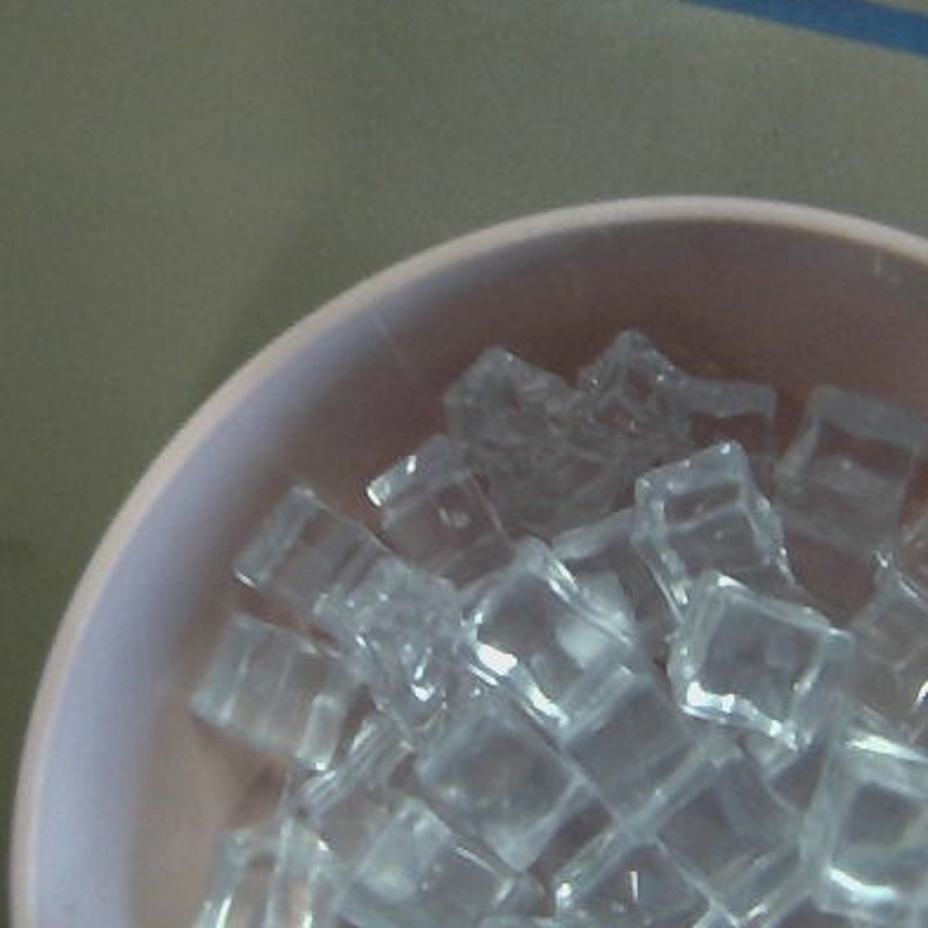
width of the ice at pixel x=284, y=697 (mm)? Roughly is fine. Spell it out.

twenty-nine millimetres

